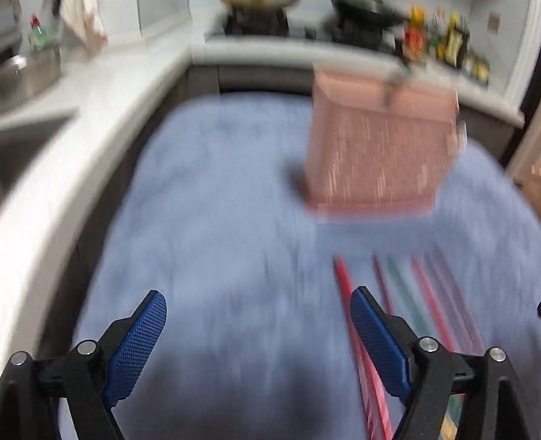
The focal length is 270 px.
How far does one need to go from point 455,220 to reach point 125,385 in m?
0.383

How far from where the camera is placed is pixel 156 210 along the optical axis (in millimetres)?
288

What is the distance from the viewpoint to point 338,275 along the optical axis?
247mm

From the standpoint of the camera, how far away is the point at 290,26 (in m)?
0.907

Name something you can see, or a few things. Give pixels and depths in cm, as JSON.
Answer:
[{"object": "pink caddy", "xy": [378, 146], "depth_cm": 23.3}, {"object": "blue cloth", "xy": [220, 203], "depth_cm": 29.8}]

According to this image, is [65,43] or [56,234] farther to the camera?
[65,43]

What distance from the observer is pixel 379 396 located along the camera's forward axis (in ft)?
0.564

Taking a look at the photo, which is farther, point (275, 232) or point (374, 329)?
point (275, 232)

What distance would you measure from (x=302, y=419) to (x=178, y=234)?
0.209 metres

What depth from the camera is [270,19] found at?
781 millimetres

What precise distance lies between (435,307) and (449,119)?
18.6 cm

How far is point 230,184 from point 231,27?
2.480 feet

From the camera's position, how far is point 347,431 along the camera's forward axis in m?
0.153

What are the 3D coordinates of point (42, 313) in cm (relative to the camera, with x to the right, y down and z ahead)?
(-20.9, 8.9, 17.1)

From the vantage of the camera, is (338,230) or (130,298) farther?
(338,230)

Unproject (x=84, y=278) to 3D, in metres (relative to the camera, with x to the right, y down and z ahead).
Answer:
(-0.208, 0.067, 0.246)

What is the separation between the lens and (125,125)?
1.095 feet

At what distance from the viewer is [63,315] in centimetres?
20.3
